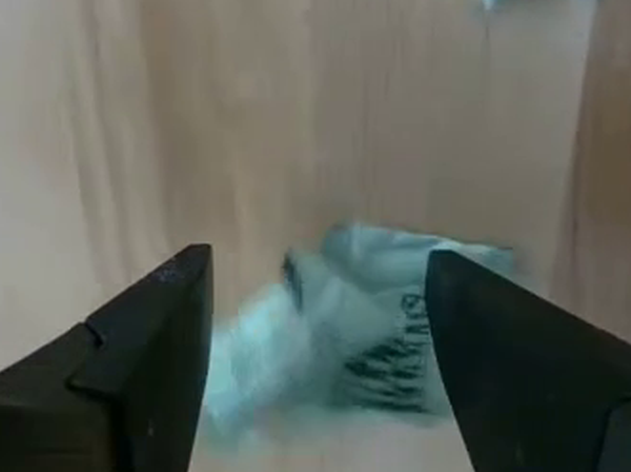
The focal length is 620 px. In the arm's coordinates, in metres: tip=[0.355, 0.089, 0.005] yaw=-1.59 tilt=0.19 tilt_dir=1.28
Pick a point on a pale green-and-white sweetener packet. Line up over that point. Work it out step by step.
Pale green-and-white sweetener packet: pixel (355, 351)
Where the gripper would land: (330, 281)
Gap right in the image ≈ 0.005 m
Gap up in the image ≈ -0.012 m
Image right, in the arm's axes = (cos(yaw), sin(yaw)) = (cos(-1.59), sin(-1.59)) = (-0.019, -1.000)
Image up, in the arm's axes = (-sin(yaw), cos(yaw)) = (1.000, -0.019)
Move = gap right × image right + gap up × image up = 0.005 × (-0.019, -1.000) + (-0.012) × (1.000, -0.019) = (-0.012, -0.005) m
New position = tip + move = (0.355, 0.089) + (-0.012, -0.005) = (0.343, 0.084) m
Distance to move = √((-0.012)² + (-0.005)²) = 0.013 m
Lined up before the move (within 0.02 m)? 0.013 < 0.02, so yes
